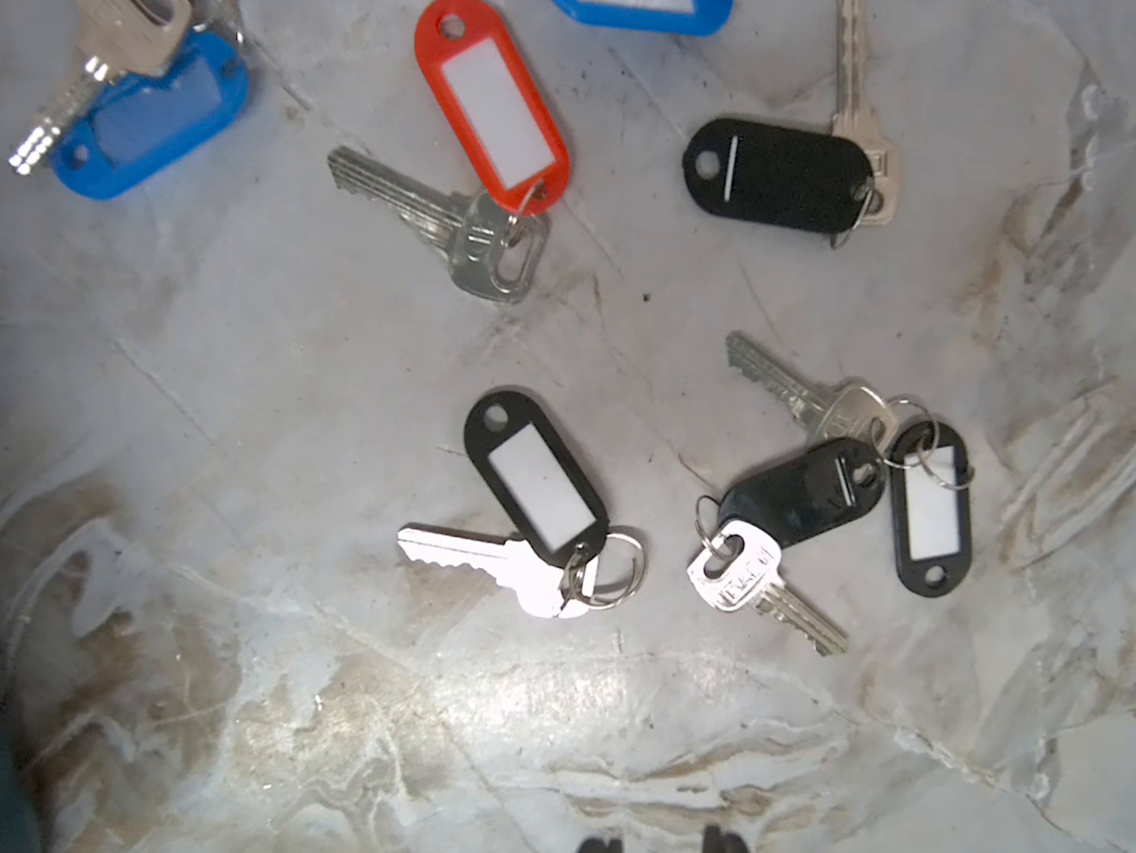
If a robot mixed up left and right and fetched what it thought was the left one of the black-tagged key at [780, 176] and the red-tagged key at [491, 102] in this image, which would it bring, the black-tagged key at [780, 176] or the red-tagged key at [491, 102]?
the black-tagged key
After rotating the picture half a turn, is the red-tagged key at [491, 102] on the right or left of the black-tagged key at [780, 176]?
right
